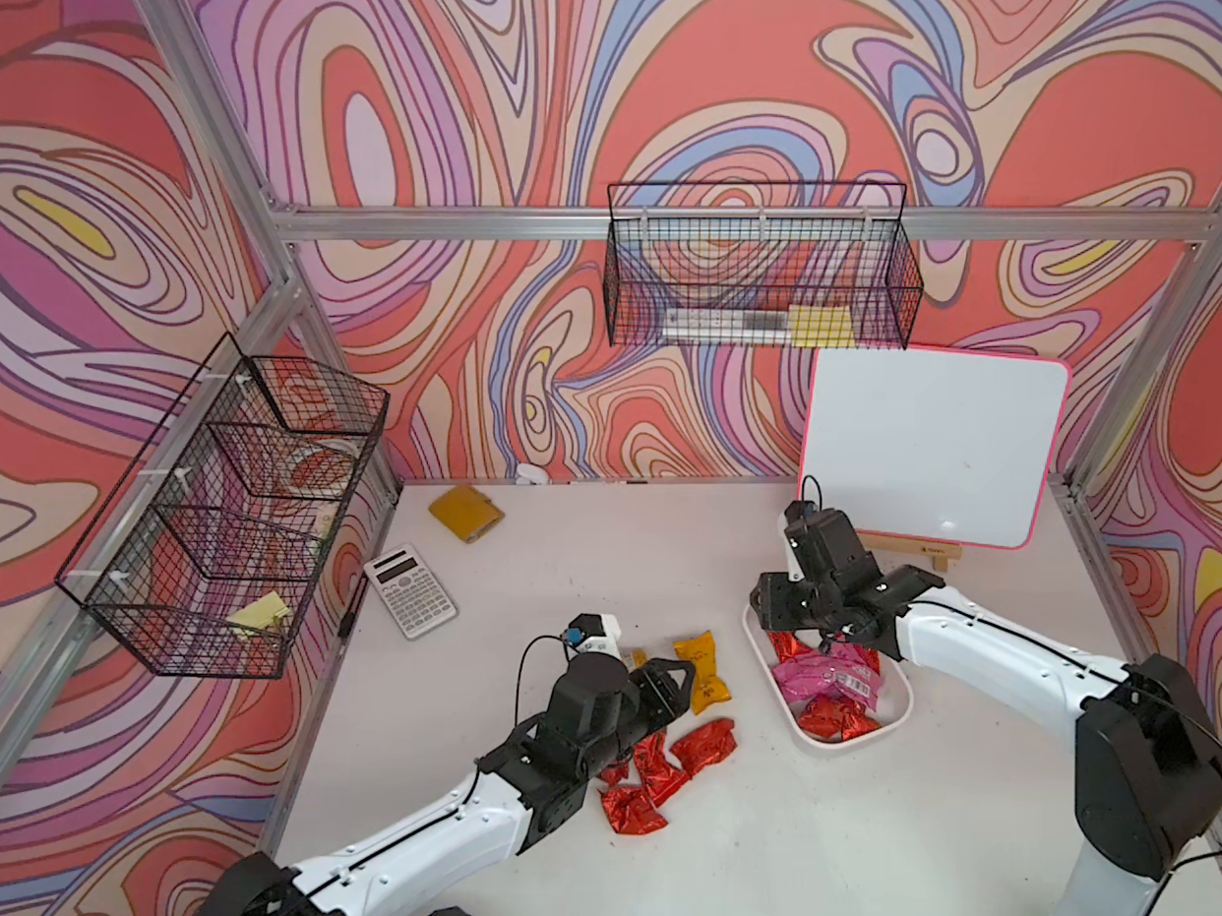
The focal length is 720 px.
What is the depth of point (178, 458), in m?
0.722
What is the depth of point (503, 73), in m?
0.810
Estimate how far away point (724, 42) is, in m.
0.789
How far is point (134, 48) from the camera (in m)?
0.720
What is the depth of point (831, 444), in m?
1.064
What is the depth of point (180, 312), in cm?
77.5
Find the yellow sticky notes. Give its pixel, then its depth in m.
(815, 326), 0.836 m
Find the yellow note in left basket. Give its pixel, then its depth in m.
(267, 612), 0.726 m
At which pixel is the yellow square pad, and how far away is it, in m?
(469, 514), 1.180 m
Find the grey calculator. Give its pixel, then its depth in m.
(407, 588), 1.068 m
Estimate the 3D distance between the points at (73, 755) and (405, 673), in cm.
40.1
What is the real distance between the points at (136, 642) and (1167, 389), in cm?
128.4
